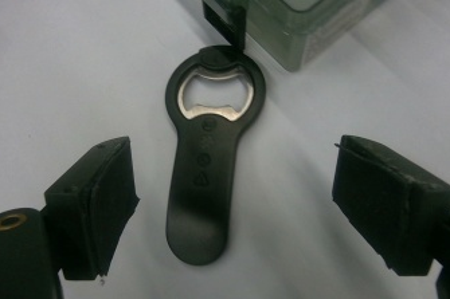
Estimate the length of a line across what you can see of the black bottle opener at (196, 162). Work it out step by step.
True span ~ 9.6 cm
Edge pixels: (173, 252), (228, 46)
Span in pixels = sqrt((228 - 173)**2 + (252 - 46)**2) = 213 px
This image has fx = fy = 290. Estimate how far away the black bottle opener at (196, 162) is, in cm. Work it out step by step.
Distance from the camera = focal length * true span / span in pixels = 290 * 9.6 / 213 = 13.1 cm
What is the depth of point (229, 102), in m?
0.13
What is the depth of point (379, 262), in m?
0.11
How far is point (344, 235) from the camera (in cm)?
11.1
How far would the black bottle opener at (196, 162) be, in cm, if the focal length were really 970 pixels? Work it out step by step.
Distance from the camera = focal length * true span / span in pixels = 970 * 9.6 / 213 = 43.7 cm
